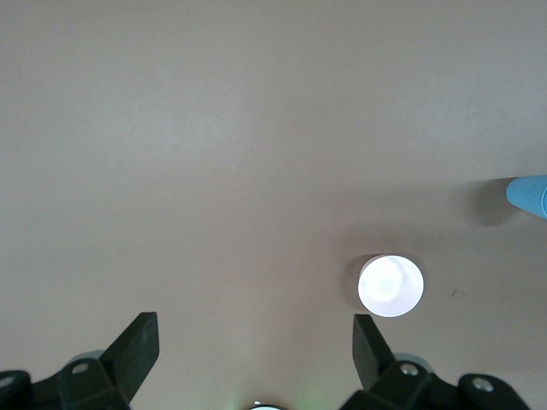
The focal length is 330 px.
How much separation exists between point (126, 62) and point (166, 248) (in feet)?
1.15

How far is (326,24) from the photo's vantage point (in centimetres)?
57.3

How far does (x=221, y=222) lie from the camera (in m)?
0.64

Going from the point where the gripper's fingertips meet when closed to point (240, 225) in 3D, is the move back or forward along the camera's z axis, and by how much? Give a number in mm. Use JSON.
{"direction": "forward", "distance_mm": 472}

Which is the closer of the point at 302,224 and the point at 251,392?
the point at 302,224

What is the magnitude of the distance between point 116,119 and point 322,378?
2.147 feet

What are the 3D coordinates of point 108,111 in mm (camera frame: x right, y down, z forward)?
(-312, -181, 611)

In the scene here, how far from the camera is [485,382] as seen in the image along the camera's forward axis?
97mm

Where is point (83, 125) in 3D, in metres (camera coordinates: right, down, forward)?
(-0.362, -0.157, 0.616)

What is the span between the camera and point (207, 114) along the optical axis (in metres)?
0.60

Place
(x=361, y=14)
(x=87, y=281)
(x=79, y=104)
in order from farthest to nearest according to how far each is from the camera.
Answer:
(x=87, y=281)
(x=79, y=104)
(x=361, y=14)

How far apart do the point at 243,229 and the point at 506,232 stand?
0.50 metres

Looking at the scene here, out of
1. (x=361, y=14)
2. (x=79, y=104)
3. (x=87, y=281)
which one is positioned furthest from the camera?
(x=87, y=281)

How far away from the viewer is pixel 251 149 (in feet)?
2.01

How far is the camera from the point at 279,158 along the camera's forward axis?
61.4cm

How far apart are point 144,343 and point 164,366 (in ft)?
2.11

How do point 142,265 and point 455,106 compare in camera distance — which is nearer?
point 455,106

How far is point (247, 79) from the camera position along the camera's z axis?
593 millimetres

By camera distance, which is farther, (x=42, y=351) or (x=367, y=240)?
(x=42, y=351)

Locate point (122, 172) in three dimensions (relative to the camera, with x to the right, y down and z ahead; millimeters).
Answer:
(-292, -70, 628)

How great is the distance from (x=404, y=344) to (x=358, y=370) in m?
0.61

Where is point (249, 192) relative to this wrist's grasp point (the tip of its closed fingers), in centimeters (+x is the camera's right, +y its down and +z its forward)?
(-4.1, -9.3, 46.1)

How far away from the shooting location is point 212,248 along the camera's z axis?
646 mm

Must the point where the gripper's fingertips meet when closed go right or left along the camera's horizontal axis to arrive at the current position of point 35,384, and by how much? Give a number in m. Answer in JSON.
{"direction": "left", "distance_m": 0.068}

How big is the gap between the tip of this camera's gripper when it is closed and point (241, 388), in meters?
0.62

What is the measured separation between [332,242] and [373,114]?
9.71 inches

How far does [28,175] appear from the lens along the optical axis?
63.5cm
